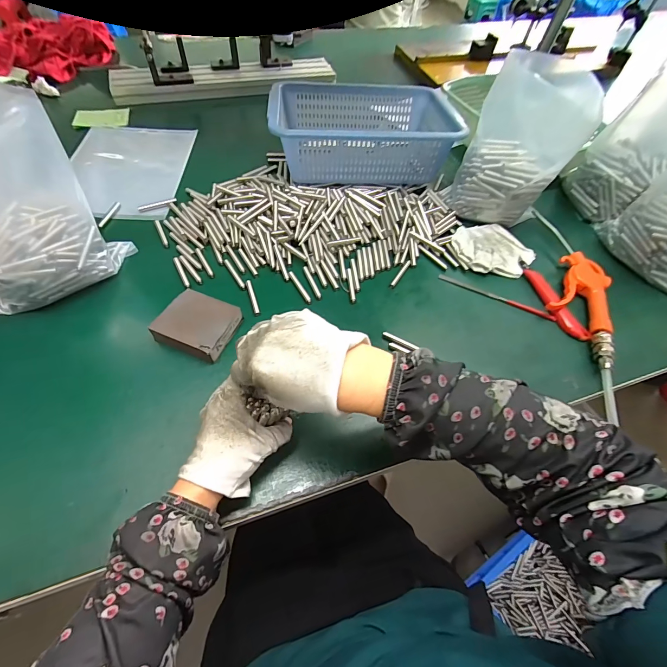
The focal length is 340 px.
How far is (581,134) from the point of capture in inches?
16.94

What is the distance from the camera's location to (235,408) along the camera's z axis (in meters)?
0.303

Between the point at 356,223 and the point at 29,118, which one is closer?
the point at 29,118

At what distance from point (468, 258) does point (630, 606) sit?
0.408 m

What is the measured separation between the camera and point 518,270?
1.667 feet

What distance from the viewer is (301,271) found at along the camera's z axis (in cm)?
48.0

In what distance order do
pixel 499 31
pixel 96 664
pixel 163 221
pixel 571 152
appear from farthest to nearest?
1. pixel 499 31
2. pixel 163 221
3. pixel 571 152
4. pixel 96 664

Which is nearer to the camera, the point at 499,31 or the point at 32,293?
the point at 32,293

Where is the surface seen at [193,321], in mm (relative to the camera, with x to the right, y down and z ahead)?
(-162, -14, 399)

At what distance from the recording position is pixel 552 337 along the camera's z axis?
44.5 centimetres

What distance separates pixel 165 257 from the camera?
495 mm

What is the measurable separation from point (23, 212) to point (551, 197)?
0.838 meters

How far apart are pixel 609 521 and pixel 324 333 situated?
0.212m

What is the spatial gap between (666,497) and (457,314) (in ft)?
0.940

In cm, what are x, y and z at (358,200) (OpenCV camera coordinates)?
(3.9, -21.2, 55.0)

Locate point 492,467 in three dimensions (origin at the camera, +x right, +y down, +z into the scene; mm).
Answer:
(111, 94, 241)

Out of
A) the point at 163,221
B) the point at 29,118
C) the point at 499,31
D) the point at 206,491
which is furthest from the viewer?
the point at 499,31

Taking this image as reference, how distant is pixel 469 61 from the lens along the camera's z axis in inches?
37.50

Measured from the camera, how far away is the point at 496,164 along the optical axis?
1.645ft

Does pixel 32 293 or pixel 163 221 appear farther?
pixel 163 221

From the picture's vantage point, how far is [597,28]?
1.022m

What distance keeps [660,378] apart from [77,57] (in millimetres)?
2175

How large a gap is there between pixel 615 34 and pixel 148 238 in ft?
4.446
